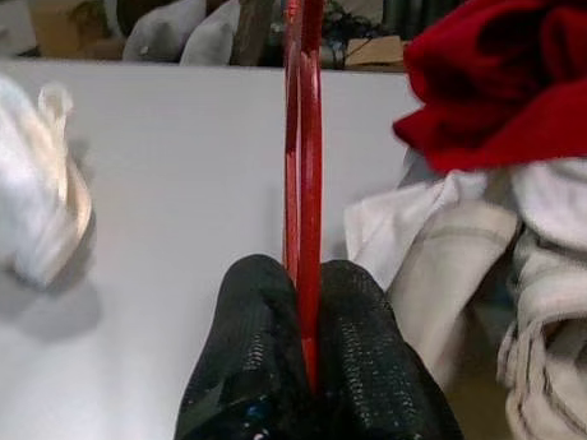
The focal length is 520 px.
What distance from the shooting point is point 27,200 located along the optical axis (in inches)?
10.06

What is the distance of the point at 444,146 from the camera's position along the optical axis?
256mm

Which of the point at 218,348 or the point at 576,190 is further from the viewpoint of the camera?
the point at 576,190

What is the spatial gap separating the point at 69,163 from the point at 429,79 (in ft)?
0.763

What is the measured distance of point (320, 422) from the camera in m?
0.061

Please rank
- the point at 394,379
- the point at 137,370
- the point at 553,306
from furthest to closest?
the point at 137,370 → the point at 553,306 → the point at 394,379

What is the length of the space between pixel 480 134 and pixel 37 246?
0.738 ft

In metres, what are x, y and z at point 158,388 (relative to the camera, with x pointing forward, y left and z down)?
(0.241, 0.065, 0.082)

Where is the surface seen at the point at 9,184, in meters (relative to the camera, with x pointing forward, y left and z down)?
(0.259, 0.149, -0.019)

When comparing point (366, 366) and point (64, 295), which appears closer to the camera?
point (366, 366)

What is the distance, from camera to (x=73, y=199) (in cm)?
30.2

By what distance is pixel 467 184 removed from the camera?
23.7 cm

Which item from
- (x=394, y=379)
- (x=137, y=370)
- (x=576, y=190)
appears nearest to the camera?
(x=394, y=379)

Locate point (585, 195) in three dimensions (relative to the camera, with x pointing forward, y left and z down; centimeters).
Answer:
(19.6, -10.8, -0.9)

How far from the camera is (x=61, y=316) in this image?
279 mm

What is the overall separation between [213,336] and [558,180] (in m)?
0.180

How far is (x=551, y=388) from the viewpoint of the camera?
16.2 centimetres

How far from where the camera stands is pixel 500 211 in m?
0.207

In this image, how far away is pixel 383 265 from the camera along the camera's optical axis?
0.230m

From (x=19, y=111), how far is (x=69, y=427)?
0.222m

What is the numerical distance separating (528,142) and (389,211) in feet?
0.228

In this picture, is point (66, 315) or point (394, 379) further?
point (66, 315)
